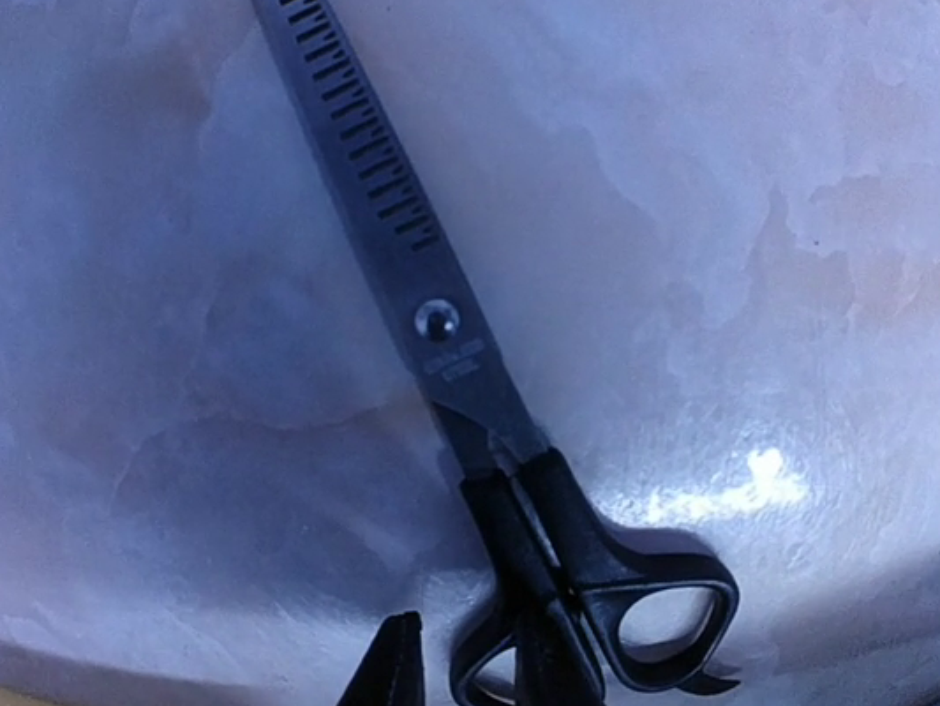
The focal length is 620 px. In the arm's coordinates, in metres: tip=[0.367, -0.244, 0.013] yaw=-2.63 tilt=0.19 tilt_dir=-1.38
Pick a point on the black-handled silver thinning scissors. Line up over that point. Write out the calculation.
Black-handled silver thinning scissors: at (561, 567)
Spot straight below the gripper: (465, 615)
Gap right in the picture ≈ 0.016 m
Gap up in the picture ≈ 0.012 m
Picture right, in the arm's axes = (cos(yaw), sin(yaw)) = (cos(-2.63), sin(-2.63)) = (-0.872, -0.490)
Picture up, in the arm's axes = (-sin(yaw), cos(yaw)) = (0.490, -0.872)
Move = gap right × picture right + gap up × picture up = 0.016 × (-0.872, -0.490) + 0.012 × (0.490, -0.872) = (-0.008, -0.018) m
Goal = tip + move = (0.367, -0.244) + (-0.008, -0.018) = (0.359, -0.262) m
Length of the move = √((-0.008)² + (-0.018)²) = 0.01970 m
Lined up already (within 0.02 m)? 0.01970 < 0.02, so yes
